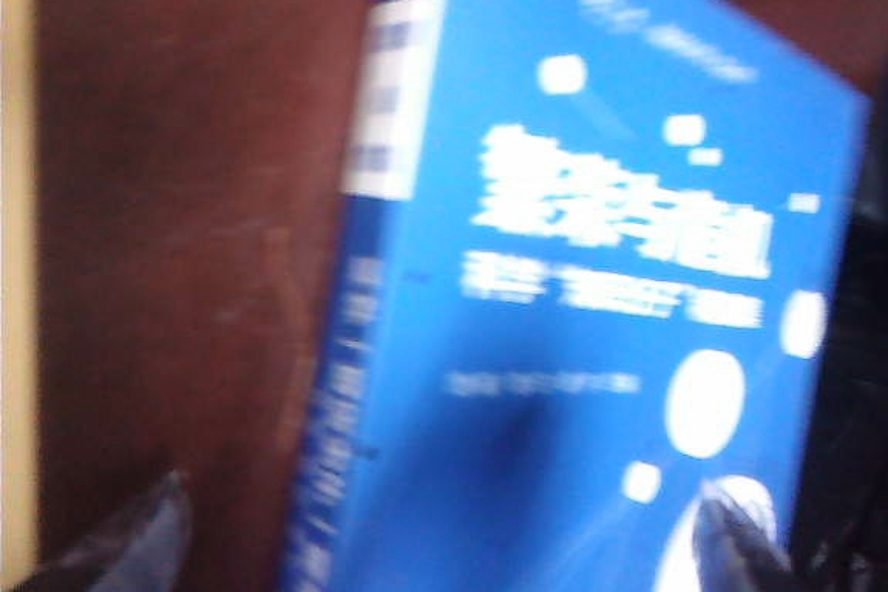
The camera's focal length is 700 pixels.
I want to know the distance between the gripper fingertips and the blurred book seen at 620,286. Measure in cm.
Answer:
7.4
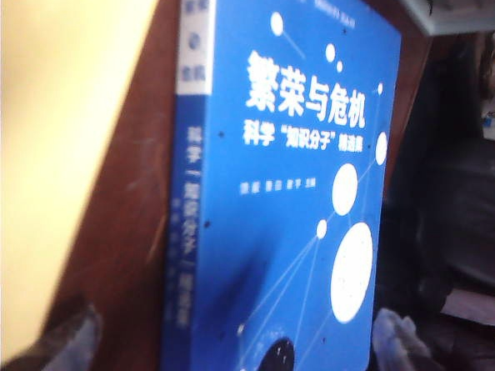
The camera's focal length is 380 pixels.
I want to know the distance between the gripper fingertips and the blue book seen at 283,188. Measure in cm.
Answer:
6.6
